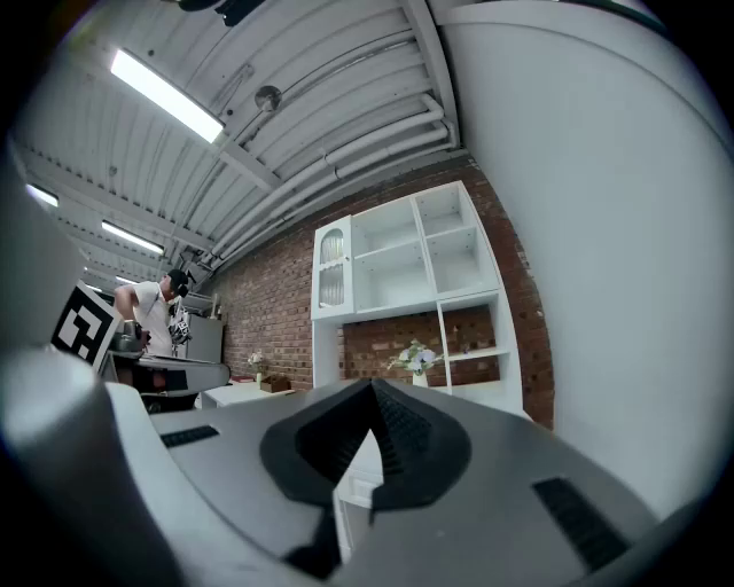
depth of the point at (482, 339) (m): 0.84
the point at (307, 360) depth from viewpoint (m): 1.30
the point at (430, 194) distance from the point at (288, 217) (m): 1.55
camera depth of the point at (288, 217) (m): 1.73
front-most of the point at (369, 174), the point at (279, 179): point at (369, 174)
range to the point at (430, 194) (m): 0.88
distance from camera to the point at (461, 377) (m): 0.83
